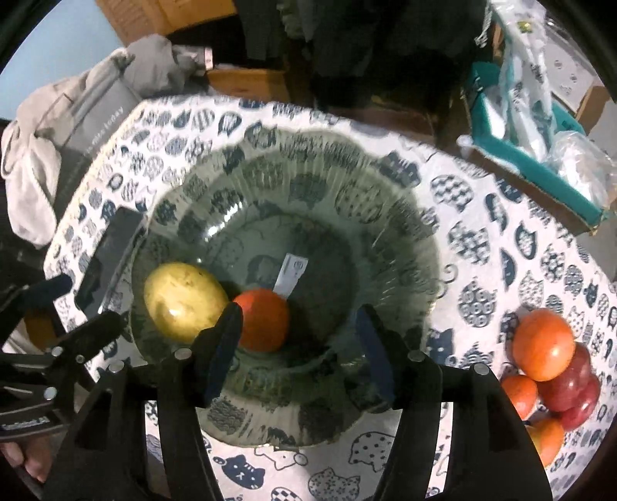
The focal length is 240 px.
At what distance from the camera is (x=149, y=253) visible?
19.6 centimetres

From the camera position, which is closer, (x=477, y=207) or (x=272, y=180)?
(x=477, y=207)

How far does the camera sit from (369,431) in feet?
0.41

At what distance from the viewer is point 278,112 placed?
0.24 m

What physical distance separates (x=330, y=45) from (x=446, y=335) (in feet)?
1.40

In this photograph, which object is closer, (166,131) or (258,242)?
(258,242)

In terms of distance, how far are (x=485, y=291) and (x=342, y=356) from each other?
122mm

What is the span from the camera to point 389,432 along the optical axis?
12.3cm

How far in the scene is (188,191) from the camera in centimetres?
22.2

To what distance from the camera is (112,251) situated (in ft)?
0.79

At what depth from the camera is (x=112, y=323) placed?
99 mm

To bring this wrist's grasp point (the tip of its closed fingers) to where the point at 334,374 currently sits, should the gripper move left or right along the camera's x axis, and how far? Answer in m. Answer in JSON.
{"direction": "right", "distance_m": 0.025}

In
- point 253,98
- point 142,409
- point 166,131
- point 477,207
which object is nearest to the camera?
point 142,409

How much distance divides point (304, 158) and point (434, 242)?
0.14 metres

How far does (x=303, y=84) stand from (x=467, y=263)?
68.6cm

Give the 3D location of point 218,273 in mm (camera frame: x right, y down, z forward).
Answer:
(-76, 23, 217)

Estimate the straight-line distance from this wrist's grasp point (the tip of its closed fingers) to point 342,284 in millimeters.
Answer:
65

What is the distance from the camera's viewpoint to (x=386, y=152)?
195 millimetres

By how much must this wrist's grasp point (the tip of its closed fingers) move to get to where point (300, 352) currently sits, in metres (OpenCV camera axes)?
(0.000, 0.044, 0.047)

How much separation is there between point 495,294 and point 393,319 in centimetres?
8.9

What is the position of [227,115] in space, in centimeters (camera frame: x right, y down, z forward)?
(-8.8, -16.6, 25.3)

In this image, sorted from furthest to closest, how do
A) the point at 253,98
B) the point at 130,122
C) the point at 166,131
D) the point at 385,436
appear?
the point at 253,98
the point at 130,122
the point at 166,131
the point at 385,436

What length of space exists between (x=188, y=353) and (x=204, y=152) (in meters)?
0.26

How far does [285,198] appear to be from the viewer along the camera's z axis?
0.737 ft

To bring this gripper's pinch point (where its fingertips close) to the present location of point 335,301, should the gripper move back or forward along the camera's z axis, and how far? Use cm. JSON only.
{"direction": "forward", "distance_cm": 5.2}

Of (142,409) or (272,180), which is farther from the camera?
(272,180)

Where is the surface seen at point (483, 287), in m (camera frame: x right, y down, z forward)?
(0.142, 0.029, 0.140)
